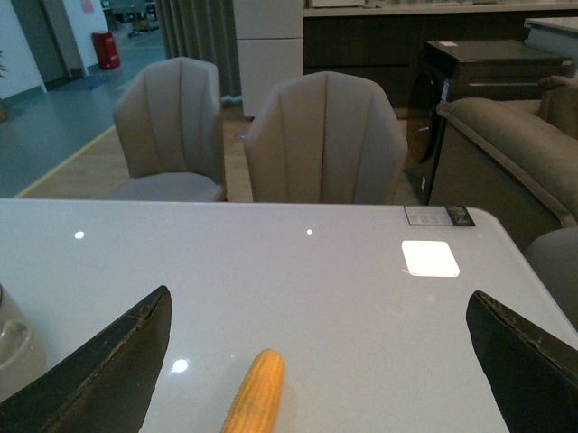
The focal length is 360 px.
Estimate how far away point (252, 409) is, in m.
0.355
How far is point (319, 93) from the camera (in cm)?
100.7
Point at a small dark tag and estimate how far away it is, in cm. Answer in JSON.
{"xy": [438, 216], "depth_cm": 78.5}
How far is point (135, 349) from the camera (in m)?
0.079
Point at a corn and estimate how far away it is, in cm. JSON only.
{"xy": [255, 393], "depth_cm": 37.2}
